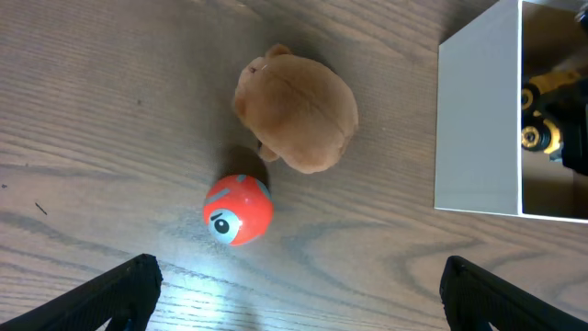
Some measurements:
open gripper how much for the orange ball at <237, 212>, in centimeters? Roughly is fine. Use a full sentence.
The width of the orange ball at <237, 212> is 5 cm.
open gripper how much for the brown plush toy at <295, 100>, in centimeters? Roughly is fine. Use a full sentence.
The width of the brown plush toy at <295, 100> is 10 cm.
More than 1 cm wide: is that true of the eye at <223, 224>?
yes
